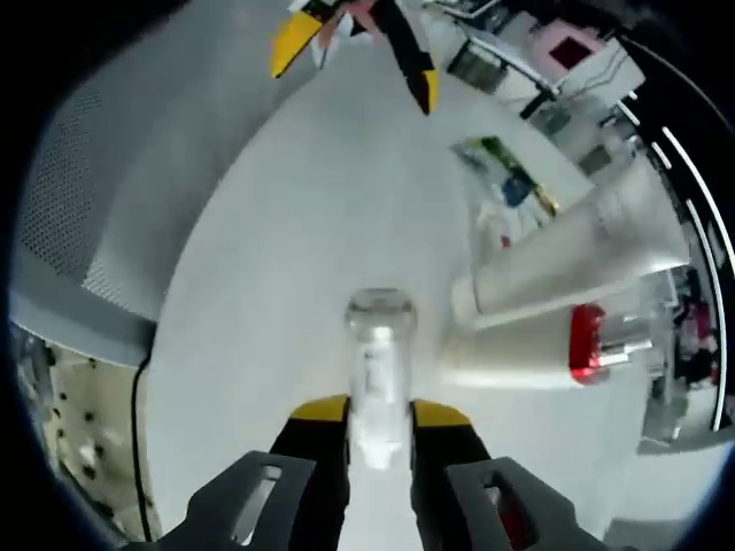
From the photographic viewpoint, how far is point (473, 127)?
0.32m

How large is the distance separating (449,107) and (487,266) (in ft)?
1.08

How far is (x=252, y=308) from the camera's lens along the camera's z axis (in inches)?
6.19

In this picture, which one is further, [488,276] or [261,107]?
[261,107]

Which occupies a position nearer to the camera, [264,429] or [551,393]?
[264,429]

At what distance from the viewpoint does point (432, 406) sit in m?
0.09

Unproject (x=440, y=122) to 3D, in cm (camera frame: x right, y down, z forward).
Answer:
(8.5, -24.4, 29.3)

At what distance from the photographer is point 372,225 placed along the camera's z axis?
0.675 ft

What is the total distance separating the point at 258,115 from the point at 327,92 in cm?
9.9

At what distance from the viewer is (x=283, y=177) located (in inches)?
7.56

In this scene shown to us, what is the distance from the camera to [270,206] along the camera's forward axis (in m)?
0.18

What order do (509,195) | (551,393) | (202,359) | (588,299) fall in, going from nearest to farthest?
(588,299), (202,359), (551,393), (509,195)

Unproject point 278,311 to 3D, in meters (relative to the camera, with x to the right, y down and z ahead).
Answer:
(-0.075, 0.017, 0.163)

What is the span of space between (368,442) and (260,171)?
0.23m

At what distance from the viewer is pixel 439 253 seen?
0.720ft

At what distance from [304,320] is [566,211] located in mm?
187

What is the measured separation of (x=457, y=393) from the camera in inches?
7.39
